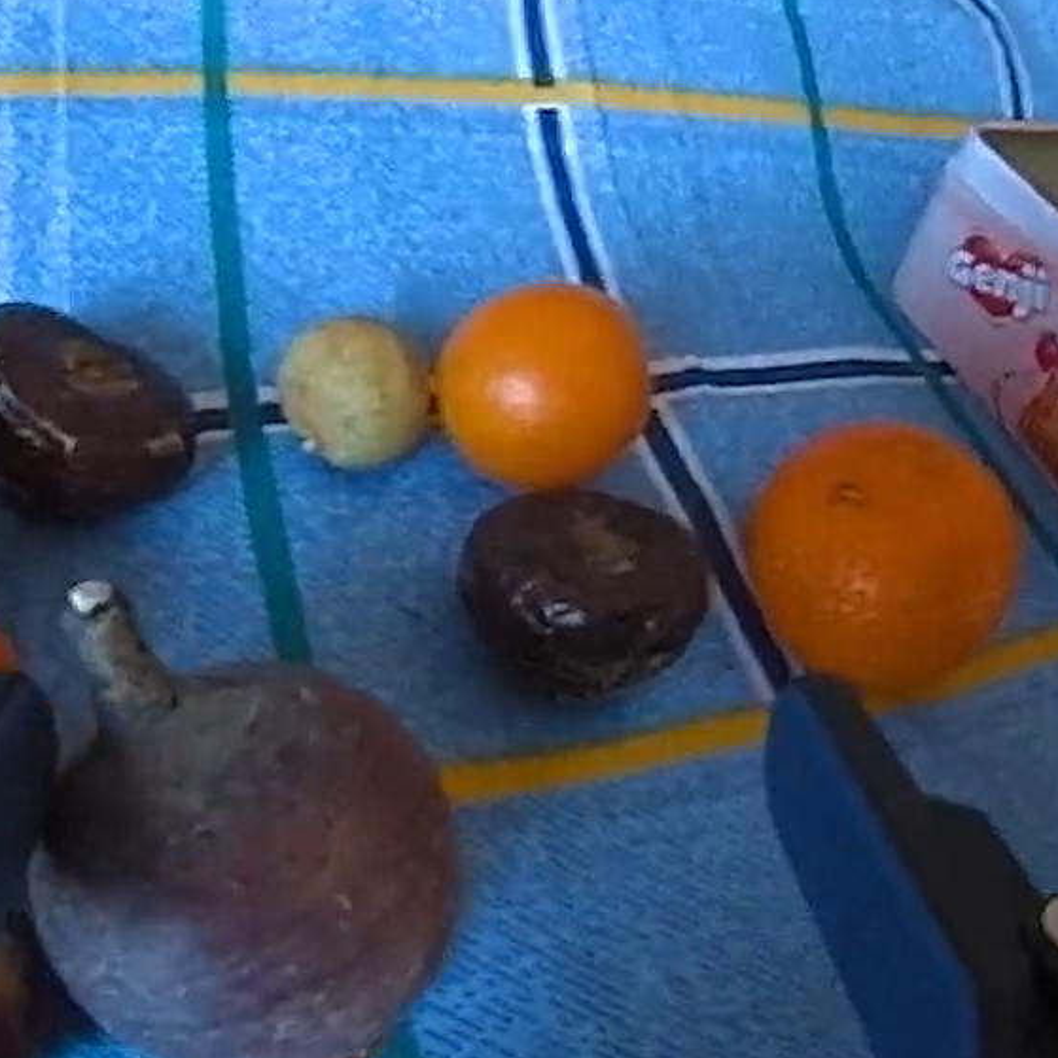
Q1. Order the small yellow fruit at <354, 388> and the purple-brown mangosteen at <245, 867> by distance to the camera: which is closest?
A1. purple-brown mangosteen

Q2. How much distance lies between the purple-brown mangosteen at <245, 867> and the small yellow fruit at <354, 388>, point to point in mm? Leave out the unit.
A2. 99

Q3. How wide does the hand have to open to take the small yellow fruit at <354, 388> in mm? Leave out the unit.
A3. 25

